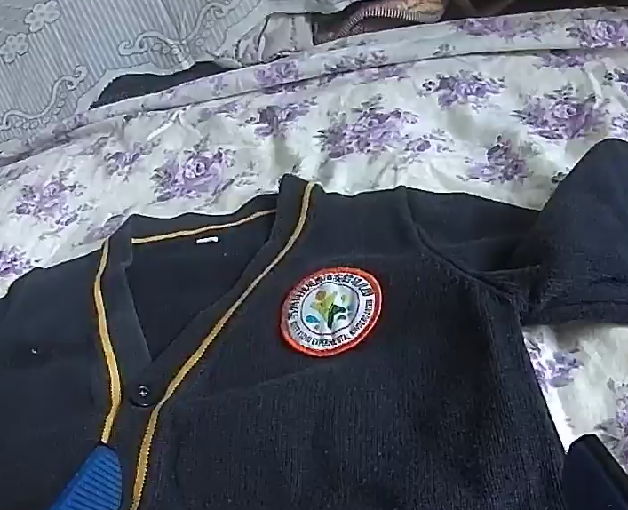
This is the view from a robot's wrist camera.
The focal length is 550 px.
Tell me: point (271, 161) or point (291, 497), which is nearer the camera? point (291, 497)
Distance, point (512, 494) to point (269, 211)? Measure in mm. 256 millimeters
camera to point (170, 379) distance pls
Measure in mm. 242 millimeters
